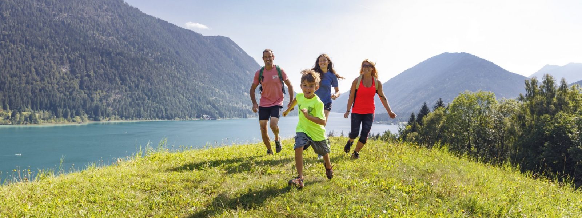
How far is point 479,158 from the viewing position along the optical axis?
25.8 feet

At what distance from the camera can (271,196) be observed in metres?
3.82

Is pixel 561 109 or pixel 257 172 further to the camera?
pixel 561 109

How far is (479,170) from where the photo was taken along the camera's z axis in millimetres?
6012

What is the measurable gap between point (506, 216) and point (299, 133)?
3.14 metres

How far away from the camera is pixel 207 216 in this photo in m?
3.28

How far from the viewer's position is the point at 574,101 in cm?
3083

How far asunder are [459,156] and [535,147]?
86.5 ft

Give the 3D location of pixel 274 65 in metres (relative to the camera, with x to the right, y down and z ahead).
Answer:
(-0.43, -1.13, 6.56)

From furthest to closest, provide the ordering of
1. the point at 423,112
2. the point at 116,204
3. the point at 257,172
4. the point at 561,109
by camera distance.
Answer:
1. the point at 423,112
2. the point at 561,109
3. the point at 257,172
4. the point at 116,204

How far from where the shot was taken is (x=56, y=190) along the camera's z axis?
382 cm

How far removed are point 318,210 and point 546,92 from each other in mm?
45846

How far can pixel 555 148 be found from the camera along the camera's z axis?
24062mm

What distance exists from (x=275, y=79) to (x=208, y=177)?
114 inches

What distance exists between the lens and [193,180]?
4.56 m

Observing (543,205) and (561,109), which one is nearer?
(543,205)

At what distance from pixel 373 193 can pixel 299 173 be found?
123 cm

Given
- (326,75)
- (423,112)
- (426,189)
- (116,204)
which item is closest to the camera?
(116,204)

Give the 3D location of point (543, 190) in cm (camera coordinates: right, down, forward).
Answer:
(483, 156, 483)

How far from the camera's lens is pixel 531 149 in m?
25.8

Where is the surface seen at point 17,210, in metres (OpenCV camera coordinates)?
(-3.45, 1.28, 3.19)

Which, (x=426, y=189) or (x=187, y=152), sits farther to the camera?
(x=187, y=152)

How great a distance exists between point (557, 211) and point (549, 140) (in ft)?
99.1
